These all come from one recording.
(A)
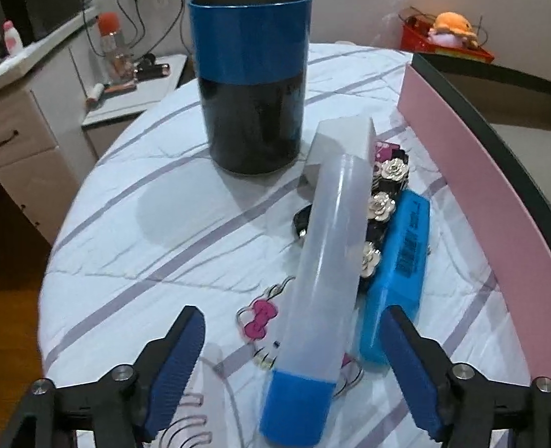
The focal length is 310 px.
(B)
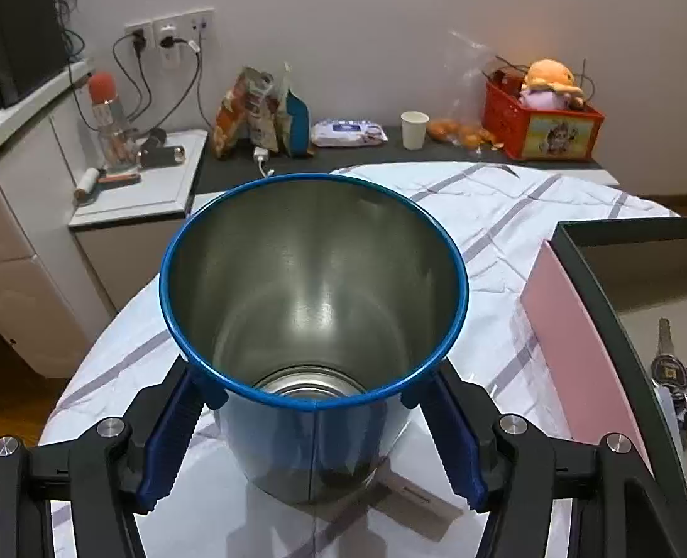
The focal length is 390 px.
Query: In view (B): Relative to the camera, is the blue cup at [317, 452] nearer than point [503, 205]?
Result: Yes.
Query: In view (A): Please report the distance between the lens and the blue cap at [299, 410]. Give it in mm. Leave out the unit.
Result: 99
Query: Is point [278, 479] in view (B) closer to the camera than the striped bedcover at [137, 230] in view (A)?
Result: Yes.
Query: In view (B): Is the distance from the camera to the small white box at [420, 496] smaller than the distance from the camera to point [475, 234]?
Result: Yes.
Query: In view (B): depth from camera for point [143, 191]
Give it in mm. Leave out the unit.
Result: 799
